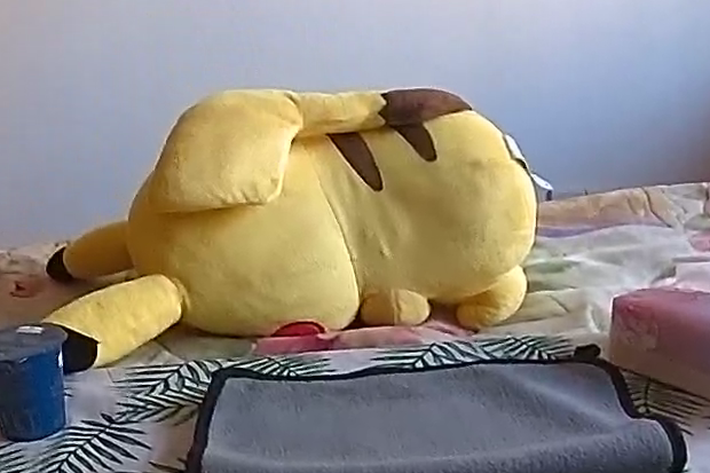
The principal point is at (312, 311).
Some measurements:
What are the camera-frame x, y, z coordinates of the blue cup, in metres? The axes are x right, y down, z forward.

(-0.187, 0.031, 0.527)

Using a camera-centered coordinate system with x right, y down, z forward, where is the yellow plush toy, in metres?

(0.022, -0.092, 0.735)

